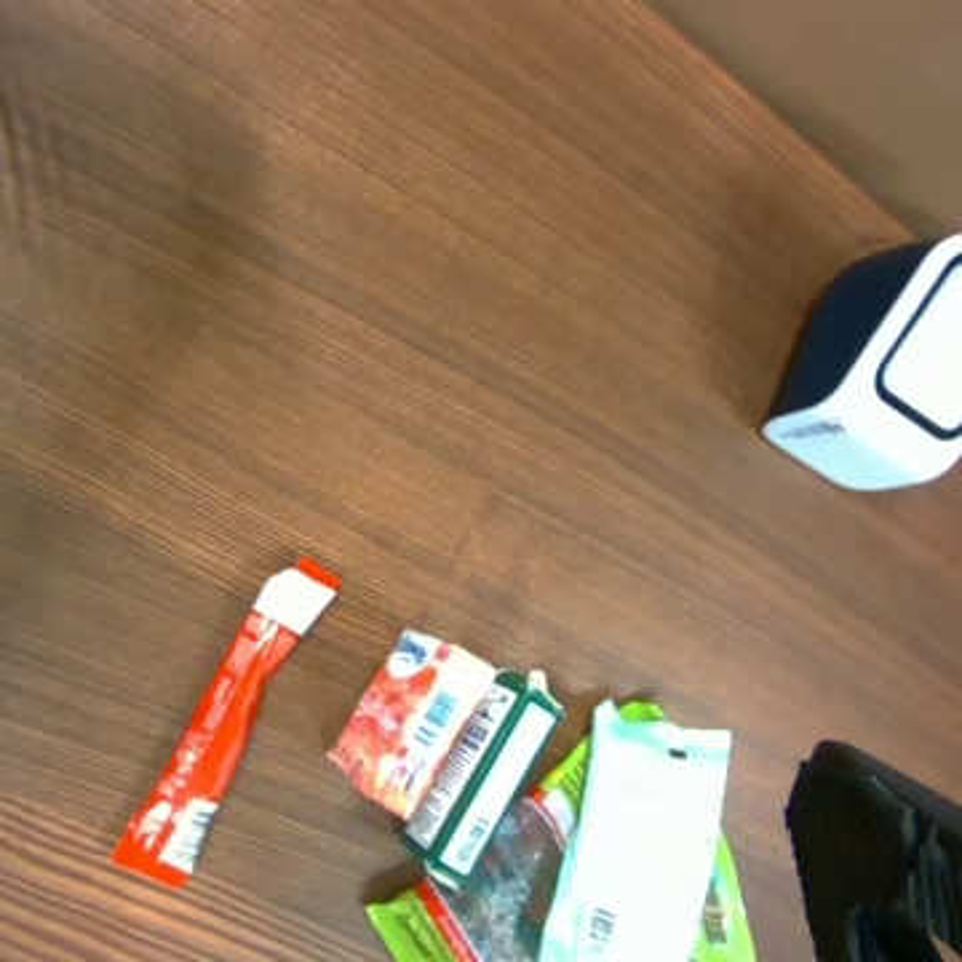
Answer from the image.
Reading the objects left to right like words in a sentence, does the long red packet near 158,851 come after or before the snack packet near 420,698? before
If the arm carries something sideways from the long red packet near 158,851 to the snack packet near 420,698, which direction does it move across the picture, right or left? right
